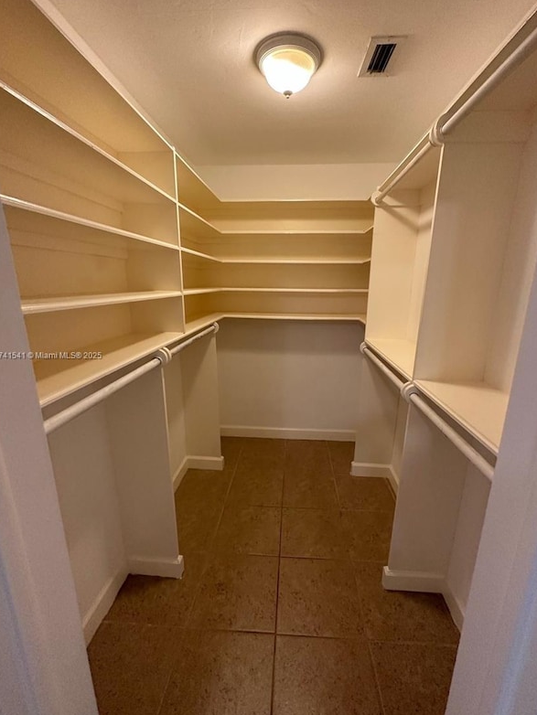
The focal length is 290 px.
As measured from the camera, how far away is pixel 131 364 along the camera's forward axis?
4.07ft

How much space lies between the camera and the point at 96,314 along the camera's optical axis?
4.47ft

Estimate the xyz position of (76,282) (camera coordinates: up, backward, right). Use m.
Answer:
(0.31, -1.23, -0.79)

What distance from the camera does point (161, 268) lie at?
1.55 meters

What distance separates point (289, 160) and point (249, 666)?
123 inches

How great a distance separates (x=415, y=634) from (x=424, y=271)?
1.91 meters

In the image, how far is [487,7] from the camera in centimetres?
105

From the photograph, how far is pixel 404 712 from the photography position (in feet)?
3.58

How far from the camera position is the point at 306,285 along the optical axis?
266 centimetres

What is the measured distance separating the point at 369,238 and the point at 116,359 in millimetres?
2234

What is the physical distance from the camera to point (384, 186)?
1745 mm

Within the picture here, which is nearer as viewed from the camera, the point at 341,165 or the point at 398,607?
the point at 398,607

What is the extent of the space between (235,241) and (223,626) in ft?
8.57

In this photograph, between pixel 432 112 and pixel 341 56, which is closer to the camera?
pixel 341 56

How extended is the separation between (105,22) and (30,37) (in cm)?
64

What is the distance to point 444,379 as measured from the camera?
125 cm

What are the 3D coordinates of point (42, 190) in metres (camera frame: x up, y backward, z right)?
(0.59, -1.04, -0.79)

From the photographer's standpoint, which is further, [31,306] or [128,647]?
[128,647]

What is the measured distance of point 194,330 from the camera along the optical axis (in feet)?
5.75

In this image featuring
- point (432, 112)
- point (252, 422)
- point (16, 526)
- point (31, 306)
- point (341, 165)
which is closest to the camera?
point (16, 526)

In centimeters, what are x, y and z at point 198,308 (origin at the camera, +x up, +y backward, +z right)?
(44, -266, -63)

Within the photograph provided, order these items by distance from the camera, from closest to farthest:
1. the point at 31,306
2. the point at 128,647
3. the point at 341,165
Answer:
the point at 31,306, the point at 128,647, the point at 341,165

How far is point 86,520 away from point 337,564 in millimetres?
1344
